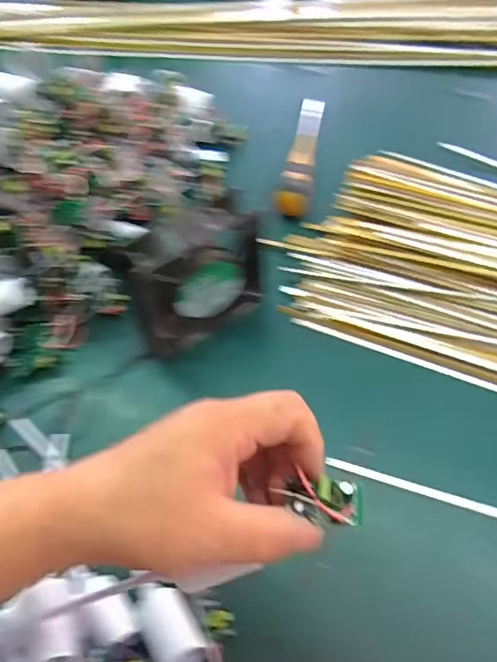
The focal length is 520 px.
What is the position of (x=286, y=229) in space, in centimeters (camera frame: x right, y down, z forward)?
(4.2, -11.2, 56.6)

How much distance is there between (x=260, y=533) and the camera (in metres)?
0.22

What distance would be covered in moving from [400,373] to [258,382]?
0.437 feet

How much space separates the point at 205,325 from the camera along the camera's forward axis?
0.49m

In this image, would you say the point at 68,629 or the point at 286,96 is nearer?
the point at 68,629

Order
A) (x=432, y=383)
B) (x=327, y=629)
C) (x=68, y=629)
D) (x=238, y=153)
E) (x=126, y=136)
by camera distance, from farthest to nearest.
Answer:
(x=238, y=153)
(x=126, y=136)
(x=432, y=383)
(x=327, y=629)
(x=68, y=629)

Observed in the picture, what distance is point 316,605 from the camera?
35.9 cm

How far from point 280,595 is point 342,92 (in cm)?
79.4

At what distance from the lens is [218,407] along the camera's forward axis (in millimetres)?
229

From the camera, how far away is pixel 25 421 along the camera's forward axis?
1.434ft

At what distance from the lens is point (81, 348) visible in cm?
48.2

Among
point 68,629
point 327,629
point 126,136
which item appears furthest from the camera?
point 126,136

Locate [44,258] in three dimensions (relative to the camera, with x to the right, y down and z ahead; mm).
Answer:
(-180, -64, 460)

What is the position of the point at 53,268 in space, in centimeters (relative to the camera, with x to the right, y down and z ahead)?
(-17.4, -5.6, 46.4)

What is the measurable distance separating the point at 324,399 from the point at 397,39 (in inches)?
27.92

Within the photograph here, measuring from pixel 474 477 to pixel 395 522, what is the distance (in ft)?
0.30

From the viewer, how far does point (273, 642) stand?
0.35m

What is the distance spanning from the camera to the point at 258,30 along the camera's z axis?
2.989ft

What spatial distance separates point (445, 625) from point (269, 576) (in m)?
0.12

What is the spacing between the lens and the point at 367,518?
38.7 centimetres

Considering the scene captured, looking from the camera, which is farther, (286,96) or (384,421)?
(286,96)

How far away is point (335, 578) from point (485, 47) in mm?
840

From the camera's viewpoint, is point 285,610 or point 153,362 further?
point 153,362
